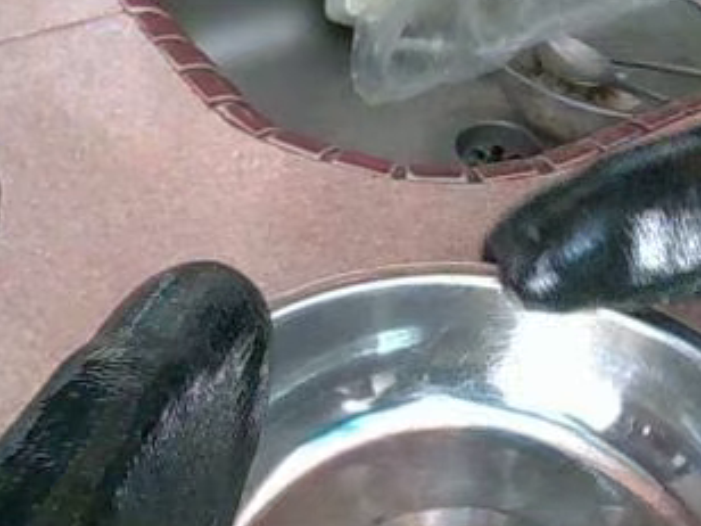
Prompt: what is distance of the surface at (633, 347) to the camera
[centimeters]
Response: 19.2cm

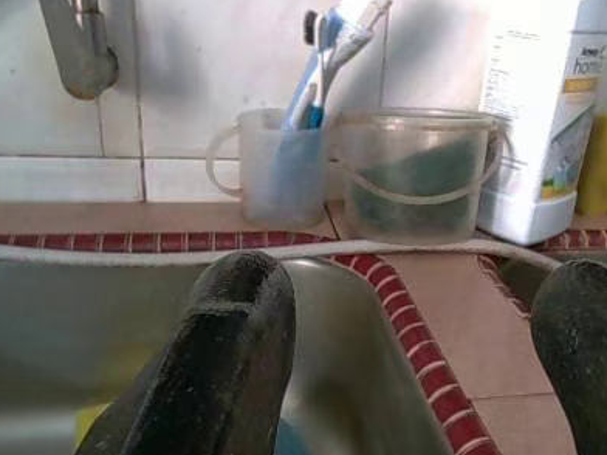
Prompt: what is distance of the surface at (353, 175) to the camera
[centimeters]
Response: 43.3cm

